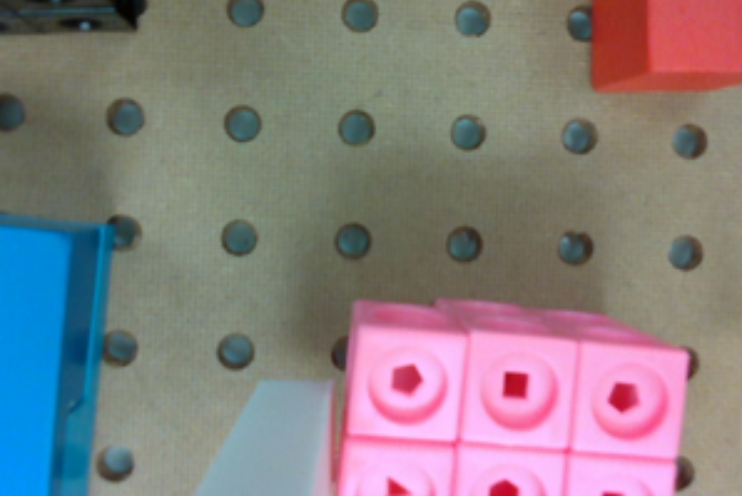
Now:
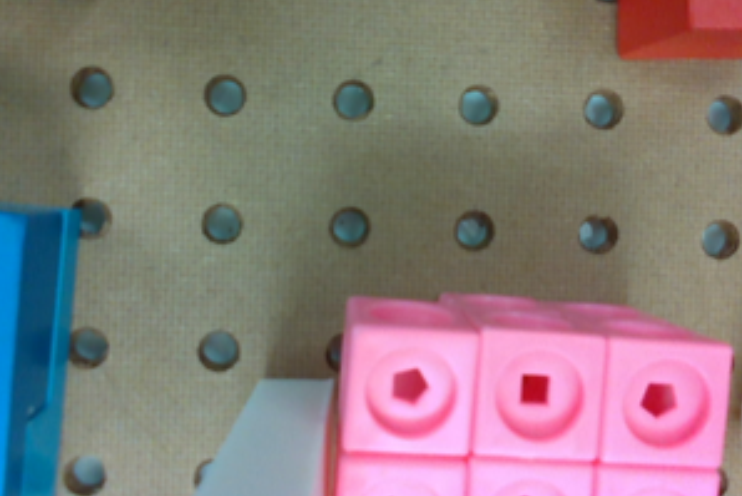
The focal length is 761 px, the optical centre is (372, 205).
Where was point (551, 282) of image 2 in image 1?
[533, 291]
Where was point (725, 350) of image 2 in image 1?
[682, 355]
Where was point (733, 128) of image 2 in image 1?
[697, 153]
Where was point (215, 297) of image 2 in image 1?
[233, 304]
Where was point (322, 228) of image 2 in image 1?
[328, 241]
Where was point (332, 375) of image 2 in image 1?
[335, 374]
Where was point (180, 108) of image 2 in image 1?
[202, 135]
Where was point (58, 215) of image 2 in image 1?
[96, 231]
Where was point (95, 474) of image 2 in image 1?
[125, 462]
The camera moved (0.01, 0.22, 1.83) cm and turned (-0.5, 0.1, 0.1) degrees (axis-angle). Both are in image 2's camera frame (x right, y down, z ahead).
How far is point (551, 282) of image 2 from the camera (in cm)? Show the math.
In image 1: (533, 291)
Lens distortion: small
Corrected for the turn = (533, 291) rotated by (0.5, -0.1, -0.1) degrees = (532, 284)
Parallax in x = 532 - 551 = -19 px
Pixels from centre = 532 - 372 = 160 px
Depth = (focal length * move right - pixels from centre * move ahead) / parallax = (761 * 0.01 - 160 * 1.83) / (-19) = (7.61 - 292.8) / (-19) = -285.19 / (-19) = 15.0 cm
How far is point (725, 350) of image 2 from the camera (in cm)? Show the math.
In image 1: (682, 355)
Lens distortion: small
Corrected for the turn = (682, 355) rotated by (0.5, -0.1, -0.1) degrees = (680, 347)
Parallax in x = 680 - 725 = -45 px
Pixels from centre = 680 - 372 = 308 px
Depth = (focal length * move right - pixels from centre * move ahead) / parallax = (761 * 0.01 - 308 * 1.83) / (-45) = (7.61 - 563.64) / (-45) = -556.03 / (-45) = 12.4 cm
